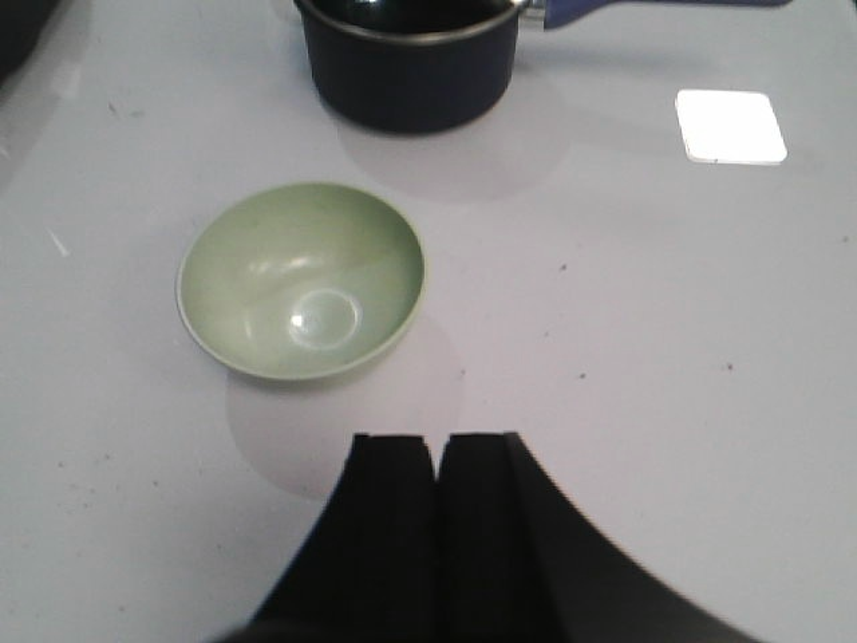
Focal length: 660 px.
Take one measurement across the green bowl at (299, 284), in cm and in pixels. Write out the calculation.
Physical size ~ 13.3 cm
Edge pixels: (177, 281), (423, 281)
Apparent size = 423 - 177 = 246 px
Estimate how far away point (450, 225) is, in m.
0.451
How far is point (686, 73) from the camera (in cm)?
54.0
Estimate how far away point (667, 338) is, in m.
0.404
